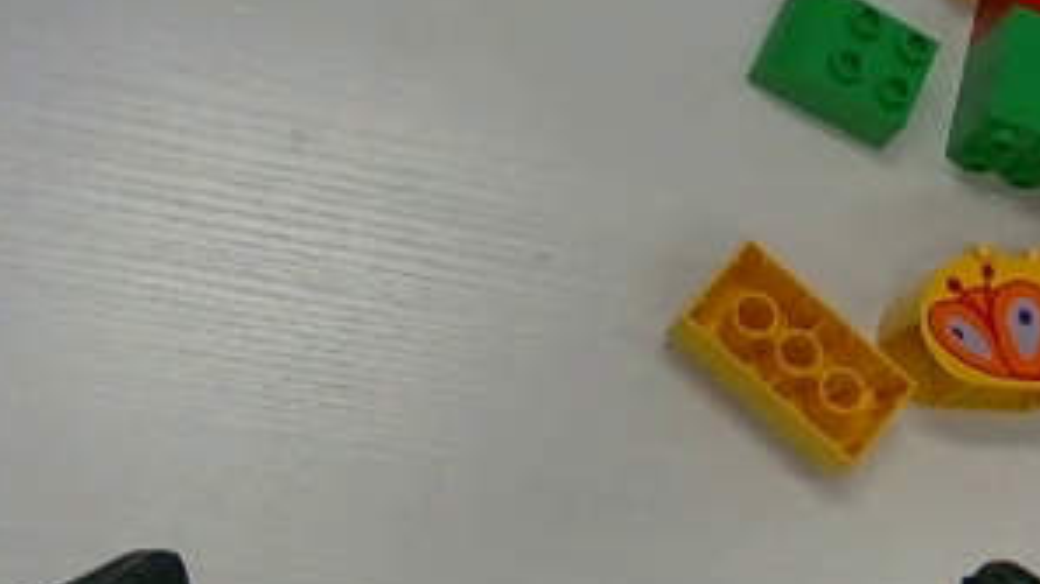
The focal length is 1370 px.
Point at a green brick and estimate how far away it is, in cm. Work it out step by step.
Position in the image: (842, 57)
Edges: (772, 26), (916, 98)
Span in pixels = √((916 - 772)² + (98 - 26)²) = 161 px
True span ≈ 4.8 cm
Distance from the camera = focal length · true span / span in pixels = 1370 · 4.8 / 161 = 40.8 cm
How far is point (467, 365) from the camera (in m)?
0.379
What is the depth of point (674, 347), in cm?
39.2
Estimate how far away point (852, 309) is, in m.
0.405
